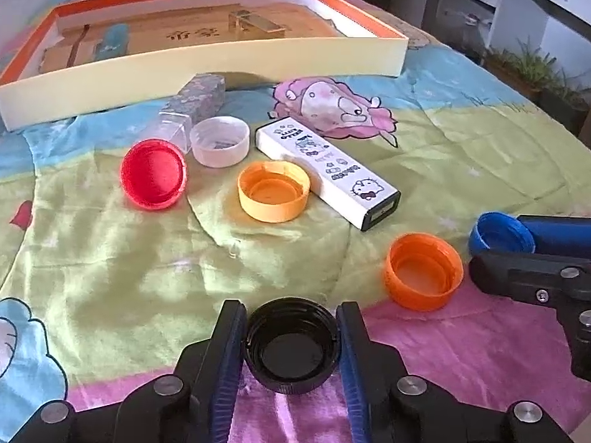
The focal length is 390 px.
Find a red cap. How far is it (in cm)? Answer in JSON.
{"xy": [153, 169], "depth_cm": 16.3}
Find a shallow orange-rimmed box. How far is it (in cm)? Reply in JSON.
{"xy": [368, 45], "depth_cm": 25.9}
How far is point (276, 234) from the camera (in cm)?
15.7
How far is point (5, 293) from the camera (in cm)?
12.1
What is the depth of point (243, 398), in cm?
10.8
